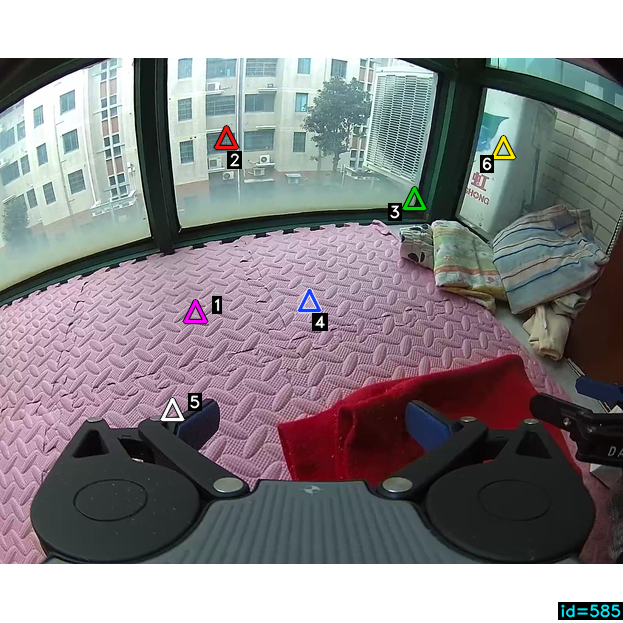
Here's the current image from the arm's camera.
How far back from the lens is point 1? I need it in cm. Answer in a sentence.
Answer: The camera's distance to point 1 comes out to 35.0 centimeters.
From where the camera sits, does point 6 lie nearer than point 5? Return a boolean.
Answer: False
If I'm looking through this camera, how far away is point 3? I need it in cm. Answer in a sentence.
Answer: In this image, the depth of point 3 is roughly 65.1 centimeters.
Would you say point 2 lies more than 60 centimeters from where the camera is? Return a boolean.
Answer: False
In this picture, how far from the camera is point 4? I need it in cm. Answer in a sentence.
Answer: The distance from the camera to point 4 is 37.8 centimeters.
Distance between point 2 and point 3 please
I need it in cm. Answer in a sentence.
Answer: The 3D distance between point 2 and point 3 comes to 47.6 centimeters.
